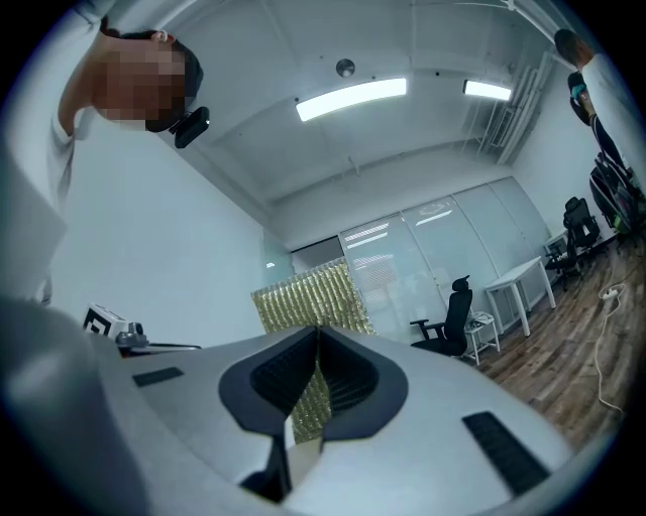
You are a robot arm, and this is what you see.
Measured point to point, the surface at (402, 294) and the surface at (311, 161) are 263 cm apart.
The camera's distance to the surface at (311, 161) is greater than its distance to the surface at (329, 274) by 231 cm.
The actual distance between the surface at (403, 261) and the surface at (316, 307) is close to 241 cm.
